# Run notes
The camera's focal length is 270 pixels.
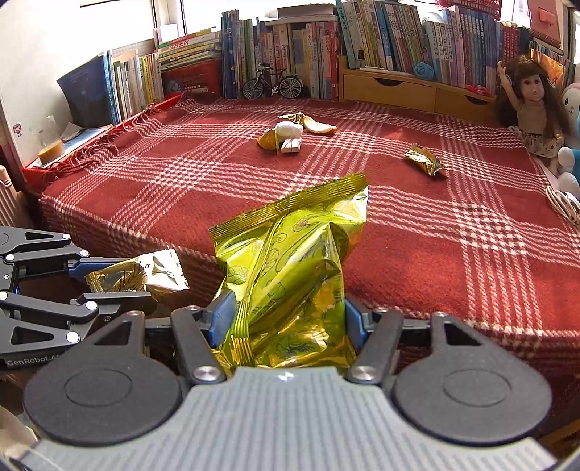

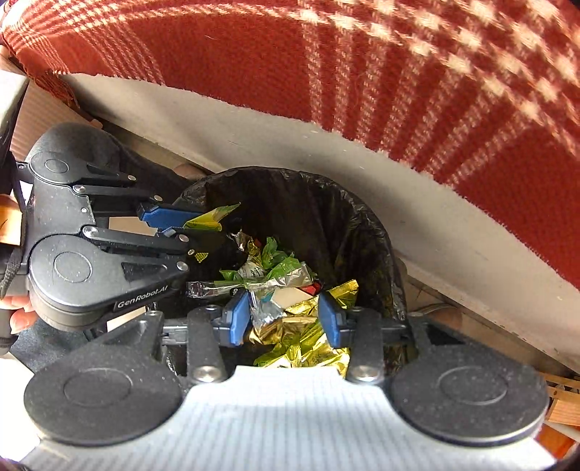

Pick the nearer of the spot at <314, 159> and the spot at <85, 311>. The spot at <85, 311>.
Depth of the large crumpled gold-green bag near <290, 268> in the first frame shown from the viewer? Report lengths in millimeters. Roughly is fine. 127 mm.
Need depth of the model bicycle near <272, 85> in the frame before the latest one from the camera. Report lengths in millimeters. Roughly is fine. 717 mm.
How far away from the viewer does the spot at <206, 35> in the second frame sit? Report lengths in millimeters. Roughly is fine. 102 mm.
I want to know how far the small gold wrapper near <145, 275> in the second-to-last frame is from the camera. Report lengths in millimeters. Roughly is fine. 177 mm.
